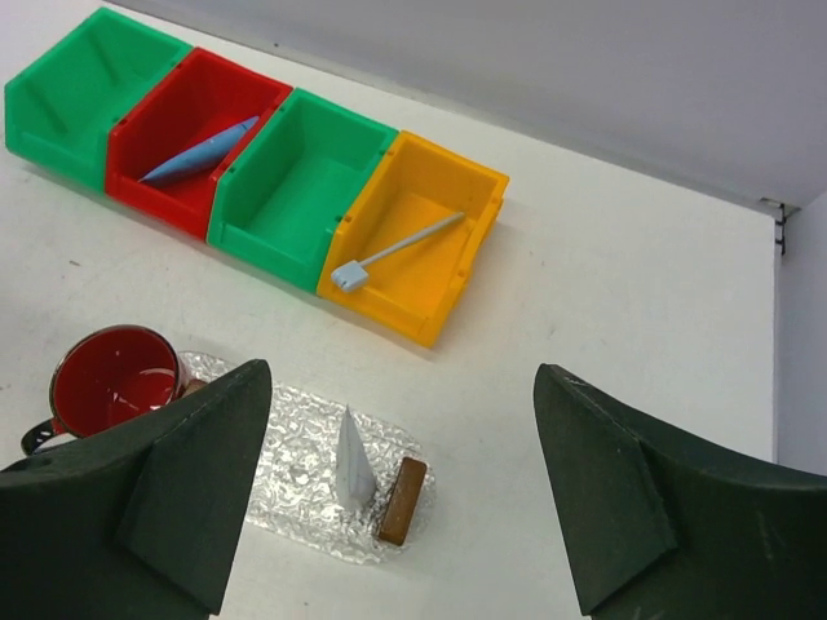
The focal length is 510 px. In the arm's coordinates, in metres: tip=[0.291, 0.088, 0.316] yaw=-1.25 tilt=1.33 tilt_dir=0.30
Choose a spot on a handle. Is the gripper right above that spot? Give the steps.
Handle: pixel (47, 429)
Spot straight below the gripper: (379, 486)
Offset right in the image ≈ -0.237 m
Offset up in the image ≈ 0.033 m
Image right, in the arm's axes = (cos(yaw), sin(yaw)) = (cos(-1.25), sin(-1.25)) = (0.315, -0.949)
Image up, in the arm's axes = (-sin(yaw), cos(yaw)) = (0.949, 0.315)
Move = offset right · image right + offset up · image up = -0.237 · (0.315, -0.949) + 0.033 · (0.949, 0.315) = (-0.043, 0.235) m
Target = tip + move = (0.291, 0.088) + (-0.043, 0.235) = (0.248, 0.323) m
Length of the move = √((-0.043)² + 0.235²) = 0.239 m
Lined up (within 0.02 m)? 0.239 ≥ 0.02, so no
